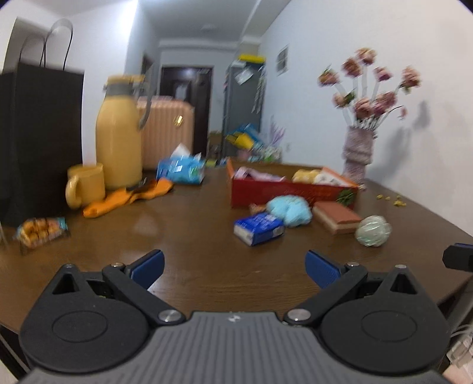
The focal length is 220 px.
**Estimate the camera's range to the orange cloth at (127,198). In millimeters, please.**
467 millimeters.

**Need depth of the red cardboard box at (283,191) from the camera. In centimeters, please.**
48.3 centimeters.

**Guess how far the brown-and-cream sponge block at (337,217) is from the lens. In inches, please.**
16.1 inches.

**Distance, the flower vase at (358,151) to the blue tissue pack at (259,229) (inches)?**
26.5 inches.

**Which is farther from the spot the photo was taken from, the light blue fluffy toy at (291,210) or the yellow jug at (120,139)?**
The yellow jug.

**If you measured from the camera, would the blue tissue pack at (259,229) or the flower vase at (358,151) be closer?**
The blue tissue pack.

